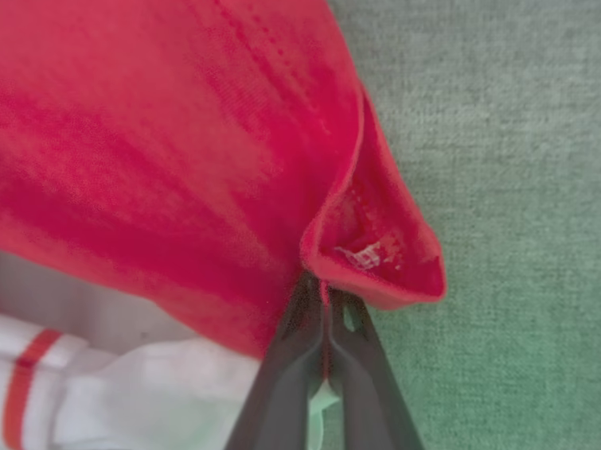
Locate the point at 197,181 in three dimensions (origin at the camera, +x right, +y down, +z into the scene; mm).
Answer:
(-24, -10, 93)

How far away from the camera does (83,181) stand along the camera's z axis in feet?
0.314

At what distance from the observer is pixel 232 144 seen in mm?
91

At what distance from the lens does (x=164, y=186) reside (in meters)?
0.094

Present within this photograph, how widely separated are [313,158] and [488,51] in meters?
0.043

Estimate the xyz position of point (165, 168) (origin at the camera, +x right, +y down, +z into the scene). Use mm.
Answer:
(-31, -13, 93)

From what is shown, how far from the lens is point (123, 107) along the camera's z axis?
0.091 meters

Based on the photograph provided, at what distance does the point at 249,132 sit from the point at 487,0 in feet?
0.191

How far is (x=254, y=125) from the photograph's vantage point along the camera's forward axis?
0.090 metres

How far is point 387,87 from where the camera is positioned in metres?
0.085

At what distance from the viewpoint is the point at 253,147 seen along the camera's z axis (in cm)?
9.1

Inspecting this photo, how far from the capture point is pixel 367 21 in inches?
3.32

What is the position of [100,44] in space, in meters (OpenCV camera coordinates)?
(-0.045, -0.041, 0.089)

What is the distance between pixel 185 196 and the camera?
9.4cm
